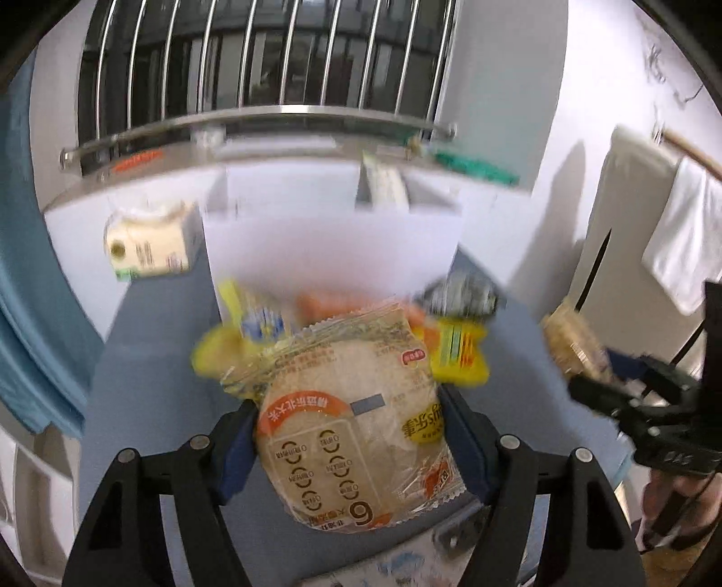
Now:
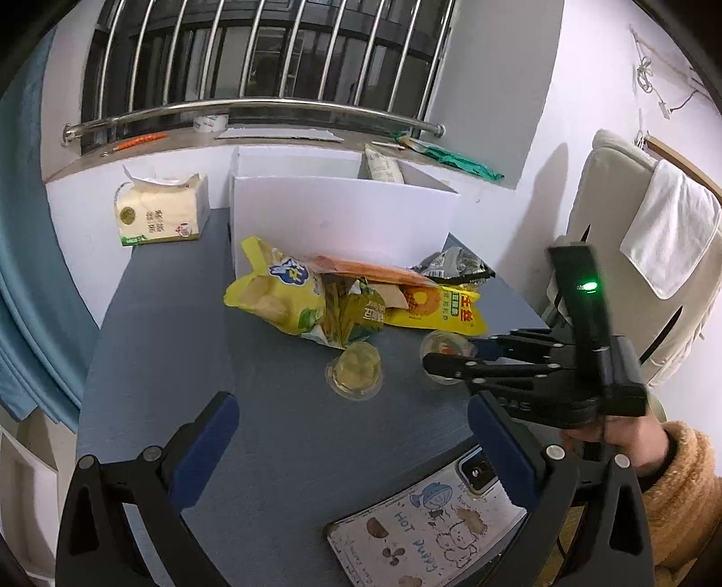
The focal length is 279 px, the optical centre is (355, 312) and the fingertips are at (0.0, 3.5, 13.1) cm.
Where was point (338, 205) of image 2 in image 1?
[323, 240]
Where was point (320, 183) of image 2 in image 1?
[301, 220]
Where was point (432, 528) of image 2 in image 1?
out of view
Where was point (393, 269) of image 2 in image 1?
[385, 308]
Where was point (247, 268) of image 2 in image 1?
[227, 313]
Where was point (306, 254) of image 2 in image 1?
[289, 295]
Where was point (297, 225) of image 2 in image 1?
[280, 263]
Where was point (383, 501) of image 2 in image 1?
[349, 565]
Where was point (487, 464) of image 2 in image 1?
[466, 531]
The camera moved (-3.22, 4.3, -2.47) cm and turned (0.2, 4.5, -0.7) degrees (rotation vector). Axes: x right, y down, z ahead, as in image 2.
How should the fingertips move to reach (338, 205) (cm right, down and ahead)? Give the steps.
Match in image 1: (323, 240)
Lens distortion: small
Corrected for the turn = (323, 240) rotated by (-0.2, -4.5, 0.7) degrees = (301, 240)
Disparity in x = 301 - 338 = -37 px
Pixels from centre = 301 - 355 = -54 px
Depth = (focal length × move right - pixels from centre × move ahead) / disparity = (279 × (-3.22) - (-54) × (-2.47)) / (-37) = (-898.38 - 133.38) / (-37) = -1031.76 / (-37) = 27.9 cm
Right of the camera ≈ -1.8 cm
Down from the camera ≈ -11.3 cm
From the fingertips = (right, down, depth) - fingertips = (-1.8, -11.3, 27.9) - (0.0, 3.5, 13.1) = (-1.8, -14.8, 14.8) cm
Would closing now pinch that exact spot? no
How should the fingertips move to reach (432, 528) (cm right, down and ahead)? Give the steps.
Match in image 1: out of view, so can't triangulate
Depth by eye ≈ 13.0 cm
Right of the camera ≈ 4.8 cm
Down from the camera ≈ 13.4 cm
From the fingertips = (right, down, depth) - fingertips = (4.8, 13.4, 13.0) - (0.0, 3.5, 13.1) = (4.8, 9.9, -0.1) cm
Would closing now pinch that exact spot? no
